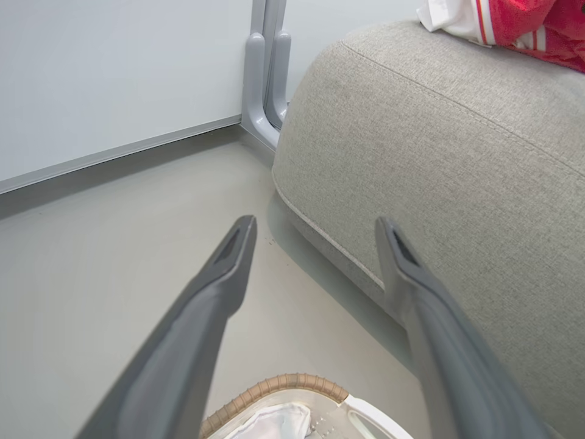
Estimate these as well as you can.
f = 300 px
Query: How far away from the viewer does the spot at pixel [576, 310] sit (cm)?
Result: Around 22.8cm.
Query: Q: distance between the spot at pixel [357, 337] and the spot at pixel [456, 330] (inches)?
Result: Around 16.3in.
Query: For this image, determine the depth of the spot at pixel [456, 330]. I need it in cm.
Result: Around 7.4cm.
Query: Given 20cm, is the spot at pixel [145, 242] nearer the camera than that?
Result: No.
